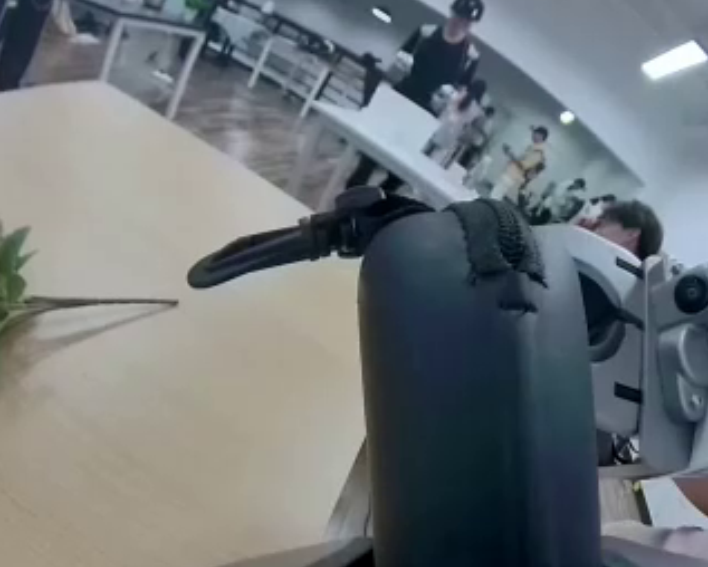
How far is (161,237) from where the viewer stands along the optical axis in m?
0.449

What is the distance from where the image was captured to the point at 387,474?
74 millimetres

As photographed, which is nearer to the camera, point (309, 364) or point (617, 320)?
point (617, 320)

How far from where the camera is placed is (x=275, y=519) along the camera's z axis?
0.233 m

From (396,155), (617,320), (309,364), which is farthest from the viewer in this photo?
(396,155)

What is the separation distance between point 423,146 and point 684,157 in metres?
4.025

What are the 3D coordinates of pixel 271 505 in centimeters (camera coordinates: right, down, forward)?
(-7.7, 17.1, 24.1)

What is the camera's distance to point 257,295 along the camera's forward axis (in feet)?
1.436

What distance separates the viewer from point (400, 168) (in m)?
1.484

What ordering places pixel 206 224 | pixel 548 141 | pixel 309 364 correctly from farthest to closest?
pixel 548 141 → pixel 206 224 → pixel 309 364

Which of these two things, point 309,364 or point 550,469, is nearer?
point 550,469

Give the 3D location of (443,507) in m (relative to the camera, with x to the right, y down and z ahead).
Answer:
(0.017, 0.049, 0.061)

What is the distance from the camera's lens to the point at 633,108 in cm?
318.4

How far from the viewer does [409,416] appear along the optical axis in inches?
2.95

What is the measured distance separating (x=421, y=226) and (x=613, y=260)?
11.1 cm

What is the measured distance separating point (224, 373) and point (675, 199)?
4787 millimetres

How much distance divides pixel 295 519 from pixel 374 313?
236 millimetres

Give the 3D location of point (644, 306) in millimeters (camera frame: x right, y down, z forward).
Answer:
(132, 4, 120)

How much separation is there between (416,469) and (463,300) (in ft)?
0.138

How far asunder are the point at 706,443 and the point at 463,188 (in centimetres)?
164.3

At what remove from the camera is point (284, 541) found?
22.0 centimetres

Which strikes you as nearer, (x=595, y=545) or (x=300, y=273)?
(x=595, y=545)

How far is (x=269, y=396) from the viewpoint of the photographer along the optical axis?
1.078ft
